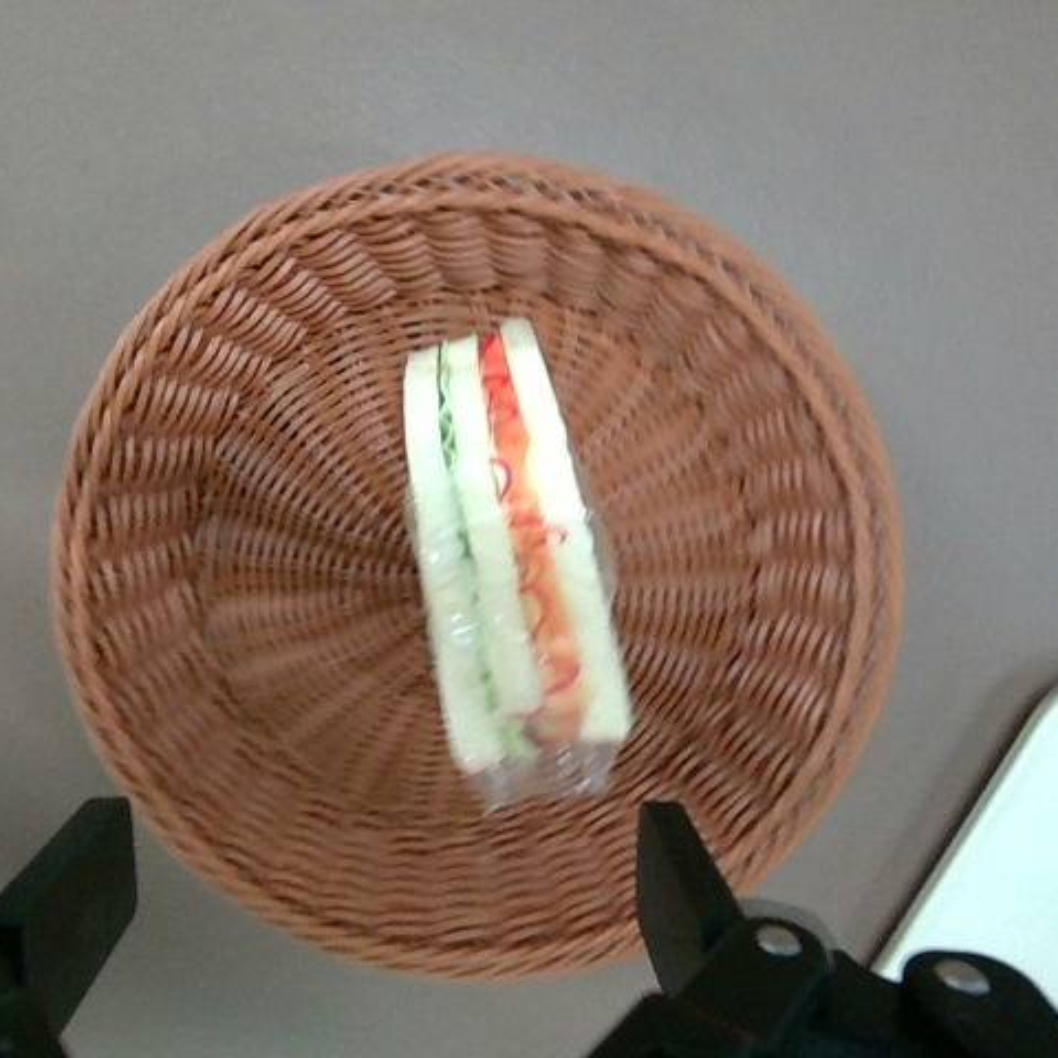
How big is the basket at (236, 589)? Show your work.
Real span ~ 28.7 cm
Edges: (100, 377), (855, 755)
Apparent span = sqrt((855 - 100)**2 + (755 - 377)**2) = 844 px
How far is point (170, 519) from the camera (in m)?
0.328
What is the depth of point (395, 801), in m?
0.355
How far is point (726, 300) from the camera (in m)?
0.268
